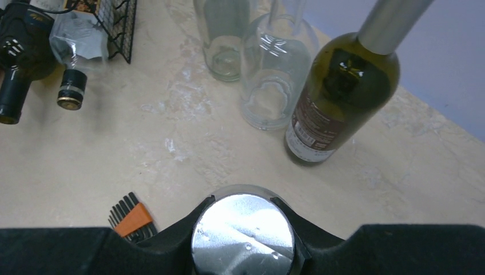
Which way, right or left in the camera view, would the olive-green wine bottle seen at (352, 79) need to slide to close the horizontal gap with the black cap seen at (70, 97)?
left
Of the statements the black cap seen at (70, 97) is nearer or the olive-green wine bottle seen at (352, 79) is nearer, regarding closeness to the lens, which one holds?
the olive-green wine bottle is nearer
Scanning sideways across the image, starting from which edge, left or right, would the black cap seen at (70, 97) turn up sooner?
left
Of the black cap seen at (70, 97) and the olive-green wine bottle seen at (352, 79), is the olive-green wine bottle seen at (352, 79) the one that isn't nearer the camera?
no
